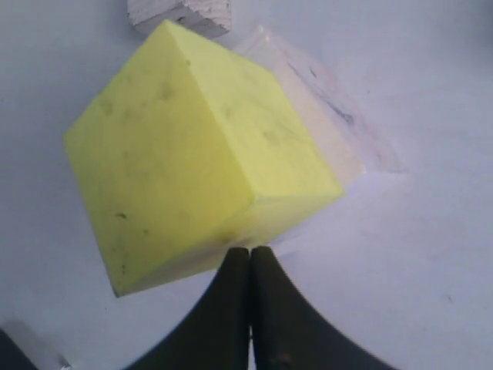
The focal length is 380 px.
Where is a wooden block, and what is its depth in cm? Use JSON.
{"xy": [196, 159], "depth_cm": 10.4}
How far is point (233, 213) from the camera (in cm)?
9.7
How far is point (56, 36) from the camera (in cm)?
39.9
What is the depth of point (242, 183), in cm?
9.6
